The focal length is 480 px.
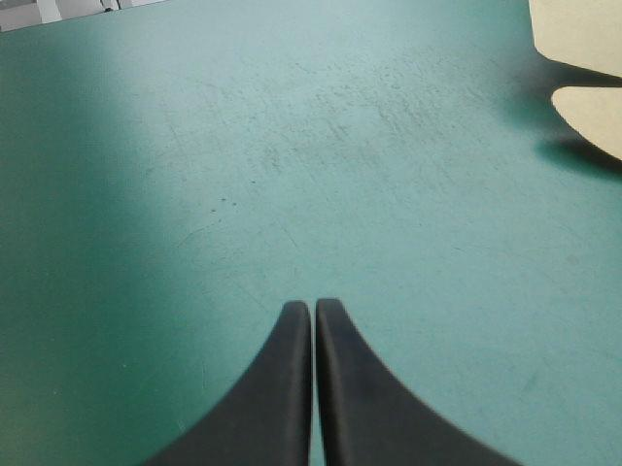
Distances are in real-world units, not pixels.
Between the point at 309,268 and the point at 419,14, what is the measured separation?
437 mm

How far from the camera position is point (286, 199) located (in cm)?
39.2

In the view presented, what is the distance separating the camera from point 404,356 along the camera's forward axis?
0.290 m

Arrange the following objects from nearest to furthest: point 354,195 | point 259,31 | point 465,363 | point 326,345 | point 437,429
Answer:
point 437,429
point 326,345
point 465,363
point 354,195
point 259,31

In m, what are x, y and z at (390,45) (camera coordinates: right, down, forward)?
(0.098, -0.195, 0.571)

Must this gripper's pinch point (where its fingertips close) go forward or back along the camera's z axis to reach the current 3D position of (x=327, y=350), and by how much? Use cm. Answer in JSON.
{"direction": "back", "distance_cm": 2.9}

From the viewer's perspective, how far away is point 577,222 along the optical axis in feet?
1.175

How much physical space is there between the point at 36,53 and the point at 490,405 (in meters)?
0.613

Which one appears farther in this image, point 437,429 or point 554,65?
point 554,65

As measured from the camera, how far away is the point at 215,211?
386 millimetres

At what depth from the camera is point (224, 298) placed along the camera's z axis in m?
0.326

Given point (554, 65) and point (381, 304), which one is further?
point (554, 65)

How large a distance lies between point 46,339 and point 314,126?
28.2cm

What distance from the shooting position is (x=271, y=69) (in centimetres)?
54.4

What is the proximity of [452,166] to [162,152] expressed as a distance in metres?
0.258

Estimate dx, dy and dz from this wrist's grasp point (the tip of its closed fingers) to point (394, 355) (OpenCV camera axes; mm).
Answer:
(50, 57, 170)

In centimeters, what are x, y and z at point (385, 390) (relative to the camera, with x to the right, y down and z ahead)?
(1.2, 2.9, 7.7)

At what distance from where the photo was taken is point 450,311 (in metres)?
0.311

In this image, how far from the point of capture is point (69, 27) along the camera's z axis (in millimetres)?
641

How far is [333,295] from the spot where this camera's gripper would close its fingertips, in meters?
0.205

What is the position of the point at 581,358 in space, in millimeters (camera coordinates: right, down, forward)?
(160, 88, 285)

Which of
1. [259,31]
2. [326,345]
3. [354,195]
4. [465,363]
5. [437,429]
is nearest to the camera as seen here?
[437,429]

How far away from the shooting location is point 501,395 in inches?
10.69

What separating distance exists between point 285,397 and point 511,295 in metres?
0.279

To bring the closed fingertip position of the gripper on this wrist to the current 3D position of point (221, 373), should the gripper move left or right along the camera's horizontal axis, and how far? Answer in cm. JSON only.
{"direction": "left", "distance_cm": 5.3}

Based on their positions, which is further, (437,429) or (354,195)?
(354,195)

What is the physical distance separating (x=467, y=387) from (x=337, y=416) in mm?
233
